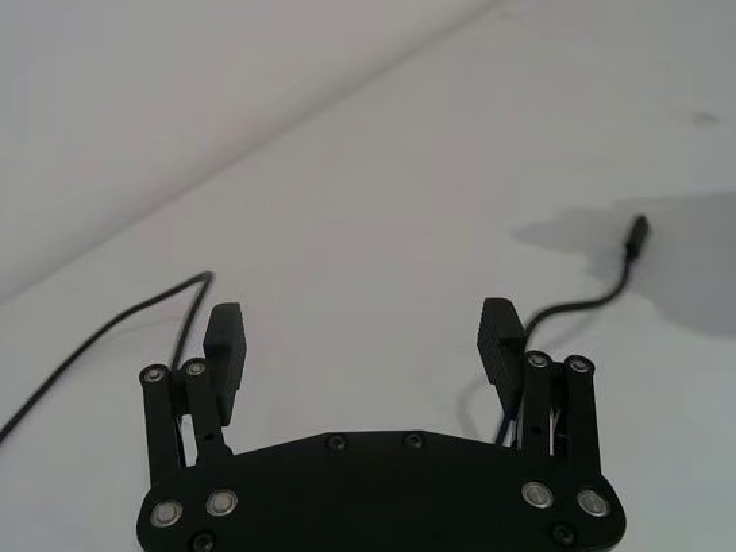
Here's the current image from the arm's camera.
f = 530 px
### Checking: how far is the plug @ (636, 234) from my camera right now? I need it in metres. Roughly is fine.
0.35 metres

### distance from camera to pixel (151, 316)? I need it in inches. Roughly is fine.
16 inches

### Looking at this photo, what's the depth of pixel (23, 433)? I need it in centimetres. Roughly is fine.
36 centimetres

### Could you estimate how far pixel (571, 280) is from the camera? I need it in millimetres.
356 millimetres

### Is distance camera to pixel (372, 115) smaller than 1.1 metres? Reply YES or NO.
YES

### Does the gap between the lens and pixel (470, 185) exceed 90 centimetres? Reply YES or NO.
NO

